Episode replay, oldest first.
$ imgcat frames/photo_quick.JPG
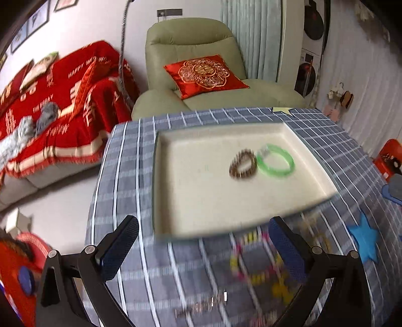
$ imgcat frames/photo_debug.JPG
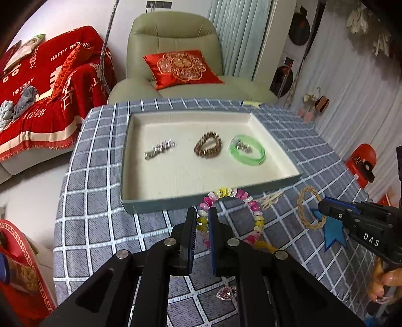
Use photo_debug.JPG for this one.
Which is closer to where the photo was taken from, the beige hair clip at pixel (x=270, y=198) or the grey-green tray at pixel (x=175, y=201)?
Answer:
grey-green tray
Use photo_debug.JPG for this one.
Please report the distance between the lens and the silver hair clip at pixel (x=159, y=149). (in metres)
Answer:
0.254
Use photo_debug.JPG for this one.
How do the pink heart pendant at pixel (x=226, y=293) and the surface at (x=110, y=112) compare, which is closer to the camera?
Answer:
pink heart pendant at pixel (x=226, y=293)
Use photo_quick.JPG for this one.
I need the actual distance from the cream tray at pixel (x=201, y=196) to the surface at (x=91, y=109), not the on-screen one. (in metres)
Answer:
0.735
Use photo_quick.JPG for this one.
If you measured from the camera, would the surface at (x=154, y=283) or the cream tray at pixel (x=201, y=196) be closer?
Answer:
surface at (x=154, y=283)
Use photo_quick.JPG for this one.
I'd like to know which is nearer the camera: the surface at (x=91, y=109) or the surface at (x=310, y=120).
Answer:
surface at (x=310, y=120)
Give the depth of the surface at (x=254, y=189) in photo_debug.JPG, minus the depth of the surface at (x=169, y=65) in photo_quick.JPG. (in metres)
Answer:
-0.620
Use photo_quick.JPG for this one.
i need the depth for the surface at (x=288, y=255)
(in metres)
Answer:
0.070
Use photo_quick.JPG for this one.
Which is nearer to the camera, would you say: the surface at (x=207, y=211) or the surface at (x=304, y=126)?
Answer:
surface at (x=207, y=211)
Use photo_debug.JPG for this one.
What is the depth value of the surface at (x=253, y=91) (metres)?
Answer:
0.828
